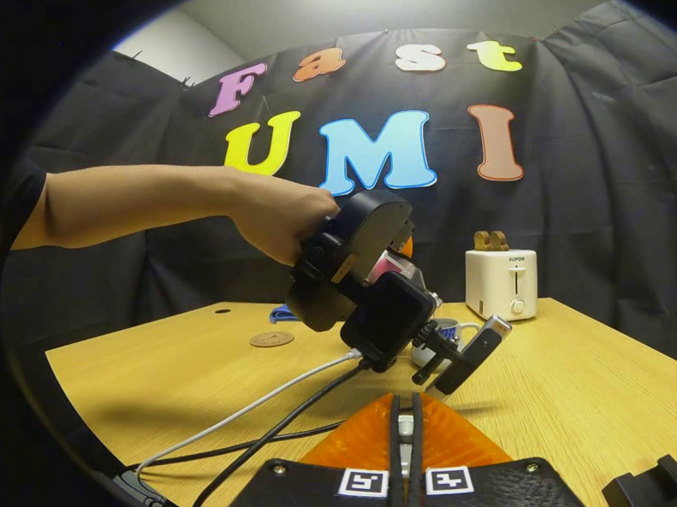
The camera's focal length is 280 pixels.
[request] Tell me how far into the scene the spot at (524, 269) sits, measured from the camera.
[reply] around 41.6 cm
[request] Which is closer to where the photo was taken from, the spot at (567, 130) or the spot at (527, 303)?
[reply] the spot at (527, 303)
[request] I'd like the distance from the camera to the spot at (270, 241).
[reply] around 20.9 cm
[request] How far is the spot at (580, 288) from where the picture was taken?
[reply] around 49.5 cm
